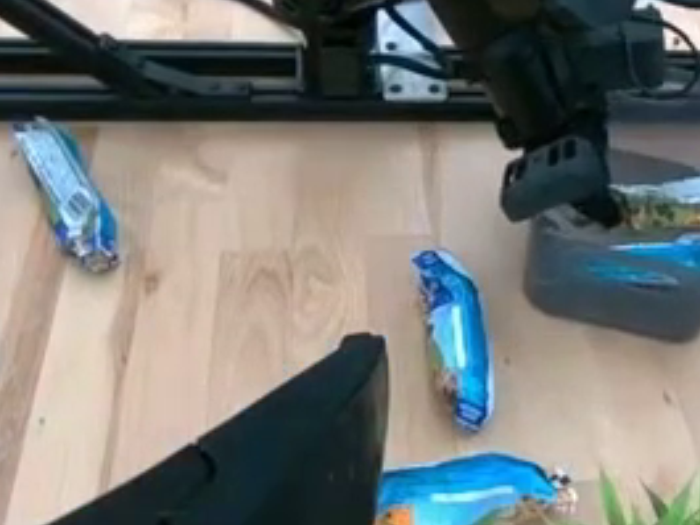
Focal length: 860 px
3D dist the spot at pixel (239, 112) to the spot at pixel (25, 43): 6.6 inches.
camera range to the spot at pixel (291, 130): 26.1 inches.
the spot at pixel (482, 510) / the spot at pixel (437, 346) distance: 4.0 inches.
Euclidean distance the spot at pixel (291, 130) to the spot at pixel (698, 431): 14.3 inches.
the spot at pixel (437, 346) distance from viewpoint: 20.1 inches.
